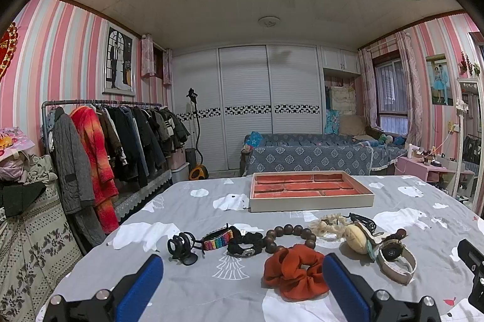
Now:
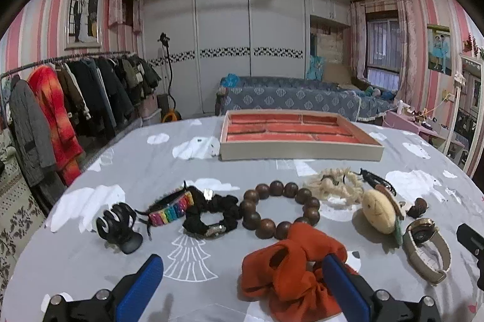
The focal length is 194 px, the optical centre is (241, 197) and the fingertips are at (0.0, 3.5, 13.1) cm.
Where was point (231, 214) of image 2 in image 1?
[258, 244]
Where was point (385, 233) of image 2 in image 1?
[362, 253]
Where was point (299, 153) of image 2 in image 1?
[308, 206]
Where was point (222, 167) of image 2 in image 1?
[251, 216]
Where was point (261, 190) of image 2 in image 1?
[278, 231]
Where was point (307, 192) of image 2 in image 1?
[308, 230]
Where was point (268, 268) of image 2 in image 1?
[278, 263]
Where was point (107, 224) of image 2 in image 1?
[175, 244]
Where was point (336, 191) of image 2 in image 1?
[328, 229]
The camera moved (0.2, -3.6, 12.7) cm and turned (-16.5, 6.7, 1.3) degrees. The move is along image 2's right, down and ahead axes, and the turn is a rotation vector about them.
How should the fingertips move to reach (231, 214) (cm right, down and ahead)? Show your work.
In image 1: (258, 244)
Lens distortion: small
With the camera's turn undone = (258, 244) rotated by (16.5, -6.7, -1.3) degrees = (235, 187)
Disparity in y = 187 - 214 = -27 px
Pixels from centre = 187 - 197 = -10 px
Depth = (focal length * move down - pixels from centre * move ahead) / disparity = (194 * (-3.6) - (-10) * 12.7) / (-27) = (-698.4 - (-127)) / (-27) = -571.4 / (-27) = 21.2 cm
Right of the camera = (x - centre x) * depth / focal length = (231 - 241) * 21.2 / 194 = -1.1 cm
Down from the camera = (y - centre y) * depth / focal length = (214 - 197) * 21.2 / 194 = 1.9 cm
From the fingertips = (right, down, depth) - fingertips = (-1.1, 1.9, 21.2) - (0.0, 3.5, 13.1) = (-1.1, -1.6, 8.1) cm
Between the fingers? no
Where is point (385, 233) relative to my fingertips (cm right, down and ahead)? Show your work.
In image 1: (362, 253)
Lens distortion: too large to triangulate
Depth by eye ~ 17.0 cm
Right of the camera ~ 16.0 cm
Down from the camera ~ 4.0 cm
From the fingertips = (right, down, depth) - fingertips = (16.0, 4.0, 17.0) - (0.0, 3.5, 13.1) = (16.0, 0.5, 3.9) cm
Between the fingers? no
